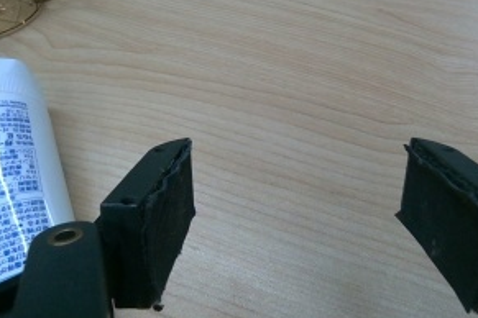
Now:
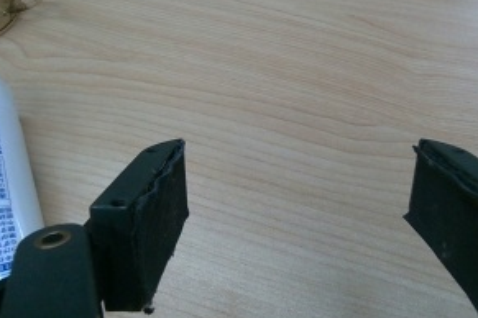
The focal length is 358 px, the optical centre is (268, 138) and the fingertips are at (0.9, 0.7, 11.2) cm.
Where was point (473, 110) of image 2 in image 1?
out of view
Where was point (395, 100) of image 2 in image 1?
[425, 99]
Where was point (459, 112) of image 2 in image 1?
out of view
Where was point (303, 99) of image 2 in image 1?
[330, 95]
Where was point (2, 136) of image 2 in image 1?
[33, 128]
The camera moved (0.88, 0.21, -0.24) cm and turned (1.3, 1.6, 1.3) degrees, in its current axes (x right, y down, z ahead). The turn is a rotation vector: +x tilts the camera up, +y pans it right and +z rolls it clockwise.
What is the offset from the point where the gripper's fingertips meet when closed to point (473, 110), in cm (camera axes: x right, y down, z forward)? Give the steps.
Match in image 1: out of view, so can't triangulate
Estimated depth ~ 19.1 cm
Right of the camera = (x - centre x) * depth / focal length = (473 - 268) * 19.1 / 358 = 10.9 cm
Down from the camera = (y - centre y) * depth / focal length = (110 - 138) * 19.1 / 358 = -1.5 cm
Offset = (right, down, depth) - fingertips = (10.9, -1.5, 19.1) - (0.9, 0.7, 11.2) = (10.0, -2.2, 7.9) cm
Between the fingers? no
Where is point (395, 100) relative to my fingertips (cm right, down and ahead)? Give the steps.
Match in image 1: (425, 99)
Lens distortion: small
Corrected for the turn = (425, 99) rotated by (-1.3, -1.6, -1.3) degrees = (412, 104)
Parallax in x = 412 - 395 = 17 px
Pixels from centre = 412 - 268 = 144 px
Depth = (focal length * move right - pixels from centre * move ahead) / parallax = (358 * 0.88 - 144 * (-0.24)) / 17 = (315.04 - (-34.56)) / 17 = 349.6 / 17 = 20.6 cm
Right of the camera = (x - centre x) * depth / focal length = (395 - 268) * 20.6 / 358 = 7.3 cm
Down from the camera = (y - centre y) * depth / focal length = (100 - 138) * 20.6 / 358 = -2.2 cm
Offset = (right, down, depth) - fingertips = (7.3, -2.2, 20.6) - (0.9, 0.7, 11.2) = (6.4, -2.9, 9.4) cm
Between the fingers? no
